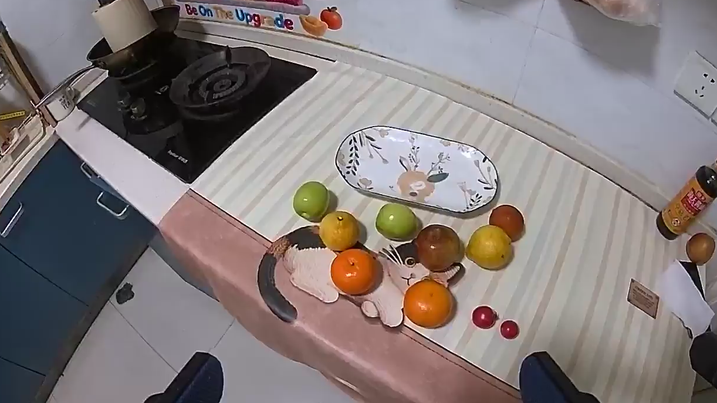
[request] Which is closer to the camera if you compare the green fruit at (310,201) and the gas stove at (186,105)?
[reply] Closer: the green fruit
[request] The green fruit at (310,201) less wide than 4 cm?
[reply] no
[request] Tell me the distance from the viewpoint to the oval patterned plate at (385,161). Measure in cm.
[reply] 61.5 cm or so.
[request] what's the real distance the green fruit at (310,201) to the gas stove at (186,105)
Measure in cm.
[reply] Roughly 41.2 cm in a straight line.
